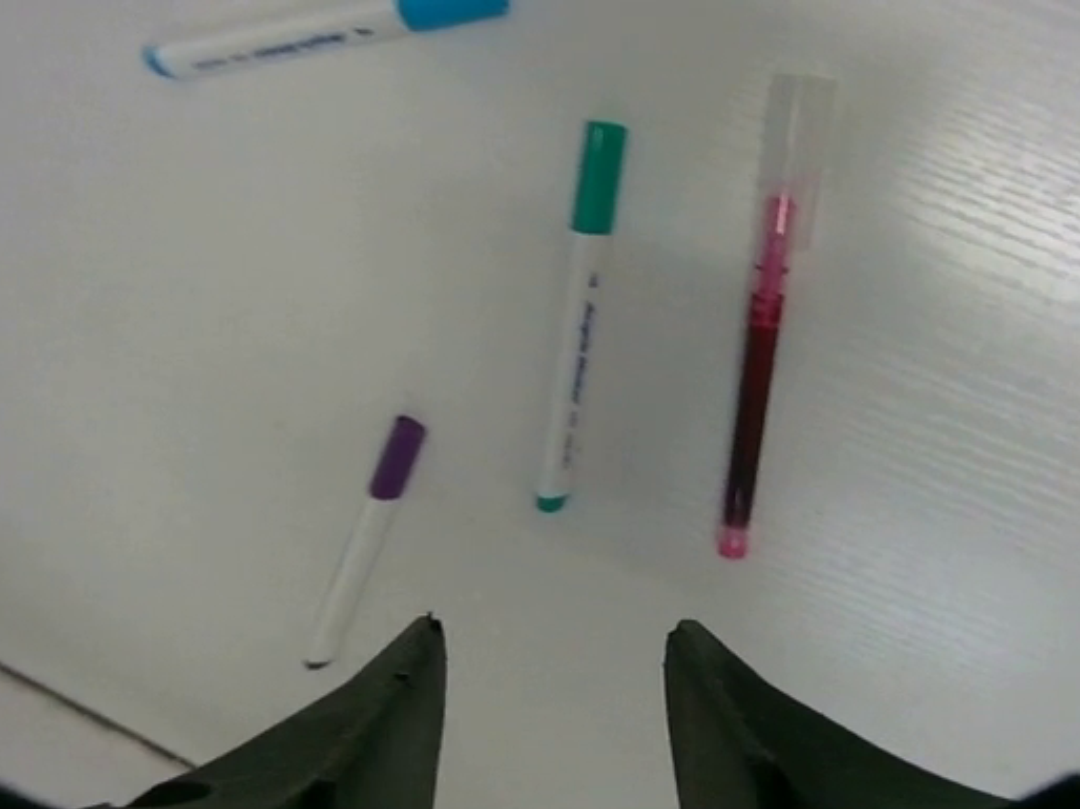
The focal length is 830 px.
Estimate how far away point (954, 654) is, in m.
0.265
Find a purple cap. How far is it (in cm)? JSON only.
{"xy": [408, 436], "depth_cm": 29.2}
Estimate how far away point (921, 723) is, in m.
0.278
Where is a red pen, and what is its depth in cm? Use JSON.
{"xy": [799, 99], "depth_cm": 21.8}
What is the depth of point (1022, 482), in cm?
23.9
